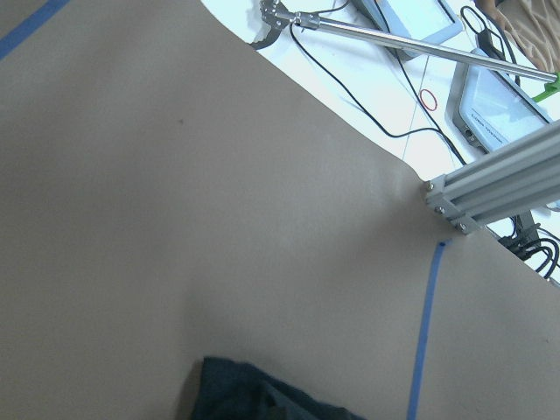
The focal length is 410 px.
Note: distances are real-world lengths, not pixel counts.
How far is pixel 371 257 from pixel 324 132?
0.128 metres

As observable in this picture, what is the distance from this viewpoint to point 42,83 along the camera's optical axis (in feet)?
0.906

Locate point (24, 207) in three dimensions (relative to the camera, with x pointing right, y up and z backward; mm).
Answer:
(-155, 3, -246)

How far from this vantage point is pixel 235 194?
32.3 centimetres

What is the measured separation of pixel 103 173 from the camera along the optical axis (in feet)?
0.907

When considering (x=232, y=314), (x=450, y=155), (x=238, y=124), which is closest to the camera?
(x=232, y=314)

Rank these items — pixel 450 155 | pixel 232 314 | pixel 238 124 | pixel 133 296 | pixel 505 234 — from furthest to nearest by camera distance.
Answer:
pixel 450 155
pixel 505 234
pixel 238 124
pixel 232 314
pixel 133 296

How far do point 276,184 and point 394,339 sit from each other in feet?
0.544

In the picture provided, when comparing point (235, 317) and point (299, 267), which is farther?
point (299, 267)

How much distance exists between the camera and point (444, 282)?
41.0cm

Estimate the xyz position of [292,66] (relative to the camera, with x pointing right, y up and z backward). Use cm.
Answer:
(1.7, 20.1, -56.4)

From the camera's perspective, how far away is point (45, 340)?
0.751ft

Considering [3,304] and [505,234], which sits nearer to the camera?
[3,304]

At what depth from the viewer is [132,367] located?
0.246 metres

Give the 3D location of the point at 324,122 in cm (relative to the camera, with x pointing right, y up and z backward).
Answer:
(4.3, 8.8, -40.1)

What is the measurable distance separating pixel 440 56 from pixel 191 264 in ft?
1.924

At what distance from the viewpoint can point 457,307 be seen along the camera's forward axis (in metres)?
0.406

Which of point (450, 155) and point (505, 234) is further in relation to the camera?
point (450, 155)

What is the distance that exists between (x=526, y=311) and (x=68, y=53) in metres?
0.517

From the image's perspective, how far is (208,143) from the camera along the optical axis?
0.327 m

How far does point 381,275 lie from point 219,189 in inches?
6.60

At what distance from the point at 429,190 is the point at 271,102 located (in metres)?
0.191

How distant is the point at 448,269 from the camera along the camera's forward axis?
0.419 meters
